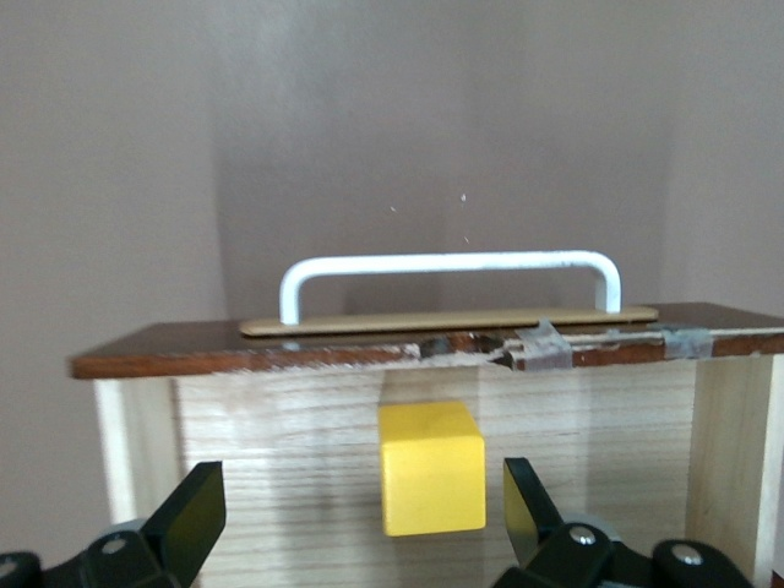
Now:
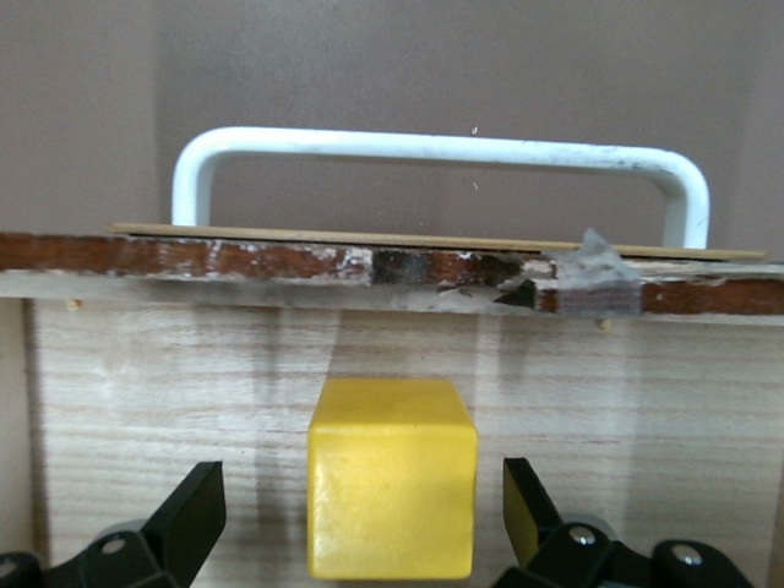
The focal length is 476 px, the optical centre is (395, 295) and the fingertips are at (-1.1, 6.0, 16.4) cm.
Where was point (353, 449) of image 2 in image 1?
[408, 456]
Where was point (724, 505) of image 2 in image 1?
[653, 469]
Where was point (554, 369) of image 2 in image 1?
[531, 387]
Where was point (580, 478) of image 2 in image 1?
[554, 459]
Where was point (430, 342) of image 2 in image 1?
[446, 376]
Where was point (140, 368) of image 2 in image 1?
[250, 409]
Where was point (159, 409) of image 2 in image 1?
[264, 436]
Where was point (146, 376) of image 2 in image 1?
[254, 415]
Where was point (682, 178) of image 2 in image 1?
[602, 269]
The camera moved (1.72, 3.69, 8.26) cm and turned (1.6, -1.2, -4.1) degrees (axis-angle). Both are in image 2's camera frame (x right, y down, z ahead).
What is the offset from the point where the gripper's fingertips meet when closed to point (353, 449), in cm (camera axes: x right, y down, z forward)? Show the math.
Same point in image 1: (408, 456)
Lens distortion: small
Corrected for the turn = (408, 456) rotated by (-1.6, 1.2, 4.1) degrees = (406, 472)
Parallax in x = 406 - 353 = 53 px
Pixels from centre = 406 - 395 = 11 px
Depth = (focal length · move right - pixels from centre · move ahead) / parallax = (476 · 1.72 - 11 · 8.26) / 53 = (818.72 - 90.86) / 53 = 727.86 / 53 = 13.7 cm
Right of the camera = (x - centre x) · depth / focal length = (353 - 395) · 13.7 / 476 = -1.2 cm
Down from the camera = (y - centre y) · depth / focal length = (449 - 295) · 13.7 / 476 = 4.4 cm
Offset = (right, down, depth) - fingertips = (-1.2, 4.4, 13.7) - (-1.1, 6.0, 16.4) = (-0.1, -1.6, -2.7) cm
Is that point where the fingertips would close? no
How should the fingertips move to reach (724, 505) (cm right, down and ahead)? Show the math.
Same point in image 1: (653, 469)
Lens distortion: small
Corrected for the turn = (653, 469) rotated by (-1.6, 1.2, 4.1) degrees = (655, 505)
Parallax in x = 655 - 724 = -69 px
Pixels from centre = 655 - 395 = 260 px
Depth = (focal length · move right - pixels from centre · move ahead) / parallax = (476 · 1.72 - 260 · 8.26) / (-69) = (818.72 - 2147.6) / (-69) = -1328.88 / (-69) = 19.3 cm
Right of the camera ≈ 13.5 cm
Down from the camera ≈ 8.6 cm
Offset = (right, down, depth) - fingertips = (13.5, 8.6, 19.3) - (-1.1, 6.0, 16.4) = (14.6, 2.6, 2.9) cm
Is that point where the fingertips would close? no
